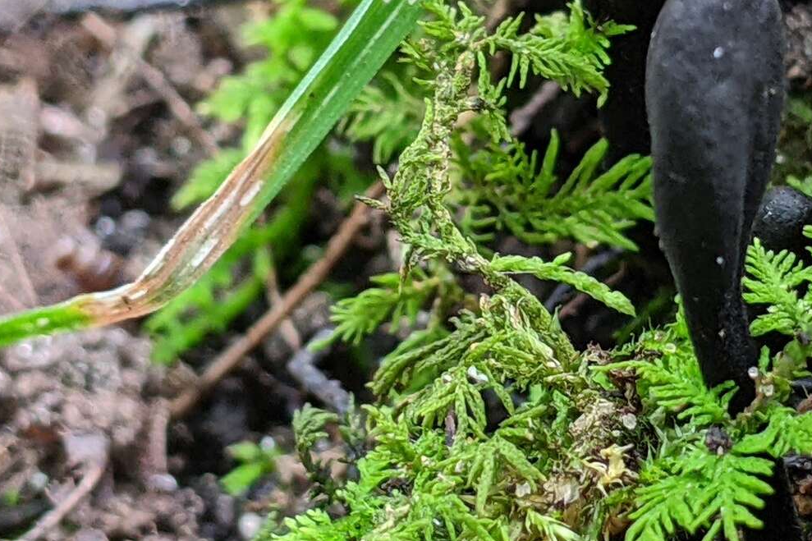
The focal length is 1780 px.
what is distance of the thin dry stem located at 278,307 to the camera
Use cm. 16.0cm, roughly.
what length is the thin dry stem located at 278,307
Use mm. It's 28mm long.
